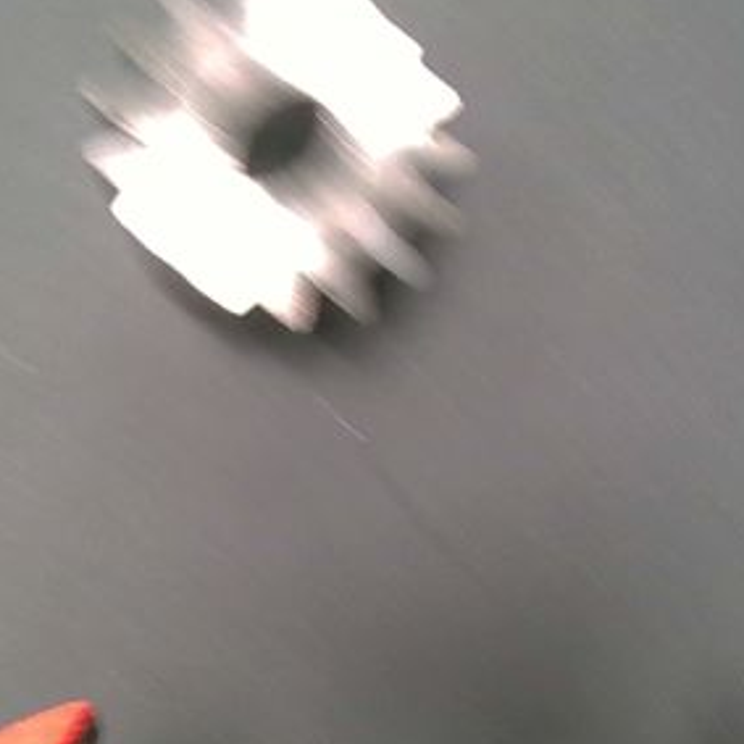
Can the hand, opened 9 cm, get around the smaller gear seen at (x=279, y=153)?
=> Yes.
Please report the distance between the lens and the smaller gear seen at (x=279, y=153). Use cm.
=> 13.4 cm.
